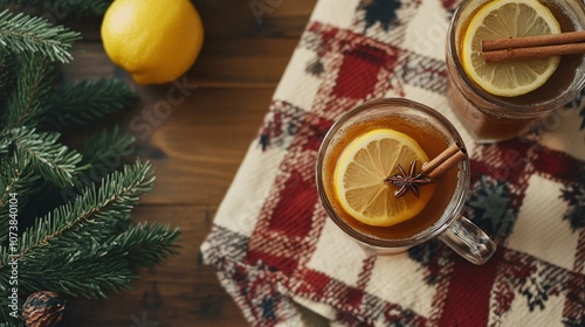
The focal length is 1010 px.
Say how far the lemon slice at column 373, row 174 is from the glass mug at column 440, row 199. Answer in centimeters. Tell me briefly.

About 4.7 centimeters.

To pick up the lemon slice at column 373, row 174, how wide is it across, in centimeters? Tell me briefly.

6.0 centimeters

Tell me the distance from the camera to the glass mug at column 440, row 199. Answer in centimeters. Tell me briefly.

Maybe 62.7 centimeters.

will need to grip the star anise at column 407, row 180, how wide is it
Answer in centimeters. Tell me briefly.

roughly 2.5 centimeters

